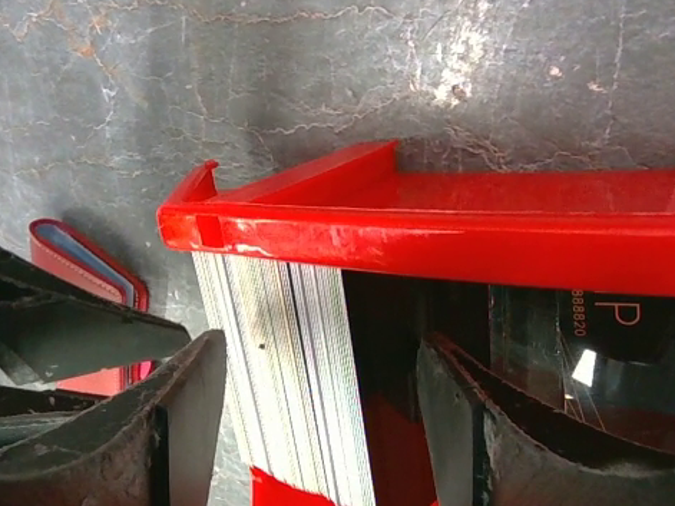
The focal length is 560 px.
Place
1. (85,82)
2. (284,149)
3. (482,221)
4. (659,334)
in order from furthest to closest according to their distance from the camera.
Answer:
(85,82)
(284,149)
(659,334)
(482,221)

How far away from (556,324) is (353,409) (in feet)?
0.199

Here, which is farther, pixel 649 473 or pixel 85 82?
pixel 85 82

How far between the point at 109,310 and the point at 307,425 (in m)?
0.107

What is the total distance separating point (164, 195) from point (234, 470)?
15.0 cm

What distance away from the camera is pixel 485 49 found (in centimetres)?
15.3

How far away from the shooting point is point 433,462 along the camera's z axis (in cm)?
12.4

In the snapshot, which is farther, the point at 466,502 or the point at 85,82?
the point at 85,82

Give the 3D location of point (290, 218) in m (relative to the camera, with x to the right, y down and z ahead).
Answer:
(-0.009, -0.006, 0.106)

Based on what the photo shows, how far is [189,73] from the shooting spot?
21.2 centimetres

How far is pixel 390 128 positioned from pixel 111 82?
0.133 meters

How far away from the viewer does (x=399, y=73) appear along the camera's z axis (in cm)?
16.8

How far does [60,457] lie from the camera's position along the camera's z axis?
0.069 meters

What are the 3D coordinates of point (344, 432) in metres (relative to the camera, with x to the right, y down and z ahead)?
(0.002, 0.047, 0.144)

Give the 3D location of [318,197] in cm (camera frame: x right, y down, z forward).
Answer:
(-0.5, -1.4, 14.1)

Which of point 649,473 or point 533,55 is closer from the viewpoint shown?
point 649,473

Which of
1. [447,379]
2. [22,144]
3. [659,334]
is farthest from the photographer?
[22,144]

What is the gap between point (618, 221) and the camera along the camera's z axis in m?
0.076

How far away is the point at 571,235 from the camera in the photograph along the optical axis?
0.079 meters

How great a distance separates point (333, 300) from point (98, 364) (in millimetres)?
146

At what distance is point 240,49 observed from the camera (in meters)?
0.196

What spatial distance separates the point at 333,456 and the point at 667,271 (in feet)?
0.340

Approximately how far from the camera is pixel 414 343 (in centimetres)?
14.6
